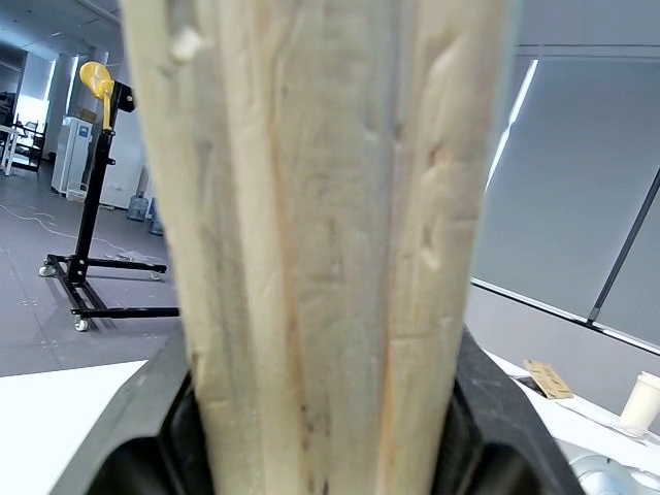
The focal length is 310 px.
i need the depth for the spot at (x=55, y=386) 375 mm.
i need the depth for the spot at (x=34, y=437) 305 mm.
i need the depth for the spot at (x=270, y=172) 50 mm.
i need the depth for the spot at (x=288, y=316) 58 mm.
